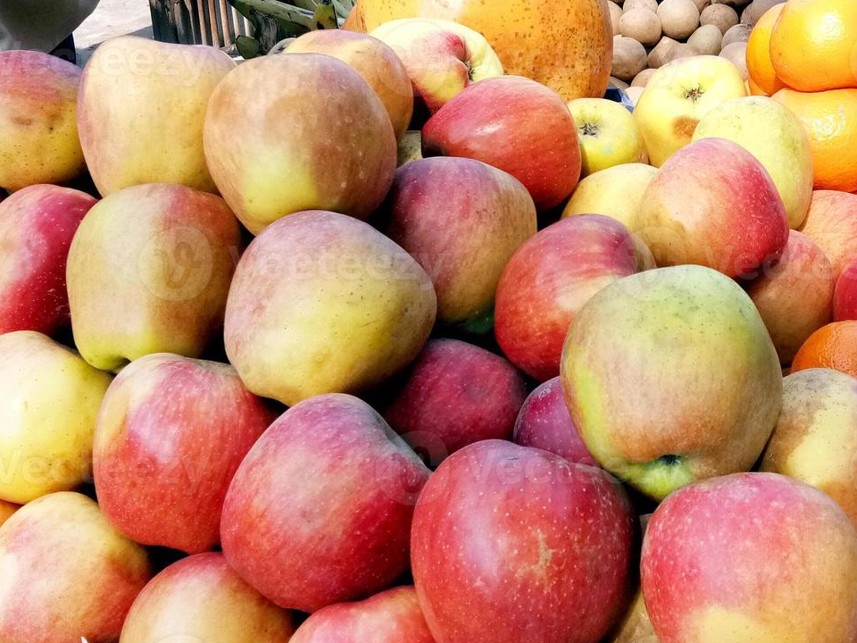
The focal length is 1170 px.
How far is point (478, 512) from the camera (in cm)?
37.6
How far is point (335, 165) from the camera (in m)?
0.458
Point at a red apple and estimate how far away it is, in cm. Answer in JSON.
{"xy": [521, 556], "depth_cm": 37.3}
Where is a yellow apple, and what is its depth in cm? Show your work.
Location: (26, 415)
Opposite edges: (21, 504), (29, 332)
Span in the image = √((29 − 21)² + (504 − 332)²) = 172 px
Physical span ≈ 6.6 cm
Distance from the camera = focal length × physical span ÷ span in the image = 1170 × 6.6 ÷ 172 = 44.9 cm
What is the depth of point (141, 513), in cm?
42.1
